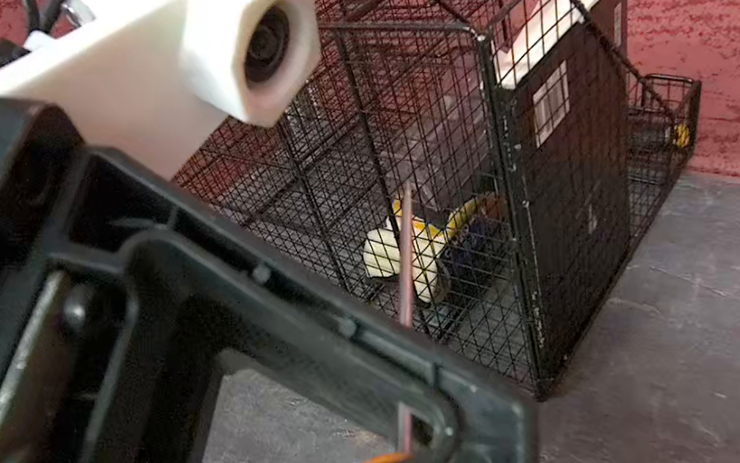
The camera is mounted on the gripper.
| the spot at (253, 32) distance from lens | 0.139 meters |
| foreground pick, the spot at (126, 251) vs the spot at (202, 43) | the spot at (126, 251) |
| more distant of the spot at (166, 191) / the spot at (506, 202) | the spot at (506, 202) |
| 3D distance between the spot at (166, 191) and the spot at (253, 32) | 0.062 meters |
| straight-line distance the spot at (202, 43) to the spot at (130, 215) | 0.051 meters |
